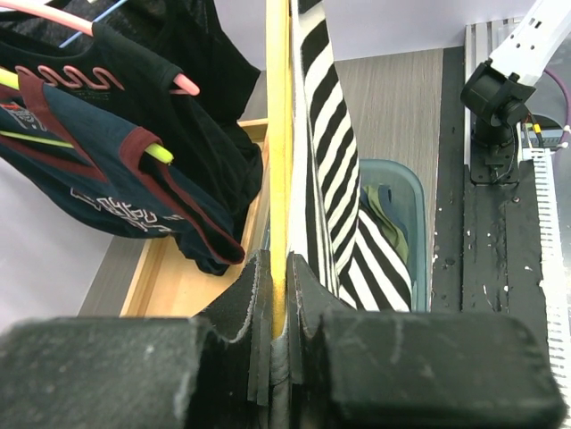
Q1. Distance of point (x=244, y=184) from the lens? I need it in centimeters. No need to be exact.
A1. Close to 65 centimeters.

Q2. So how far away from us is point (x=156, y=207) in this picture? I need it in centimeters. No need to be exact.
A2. 45 centimeters or so.

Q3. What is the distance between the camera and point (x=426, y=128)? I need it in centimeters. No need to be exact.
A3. Around 68 centimeters.

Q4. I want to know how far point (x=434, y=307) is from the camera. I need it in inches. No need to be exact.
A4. It's about 21 inches away.

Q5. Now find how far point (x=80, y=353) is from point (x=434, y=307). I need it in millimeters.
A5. That's roughly 576 millimeters.

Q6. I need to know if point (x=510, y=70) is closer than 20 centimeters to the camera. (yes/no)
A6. no

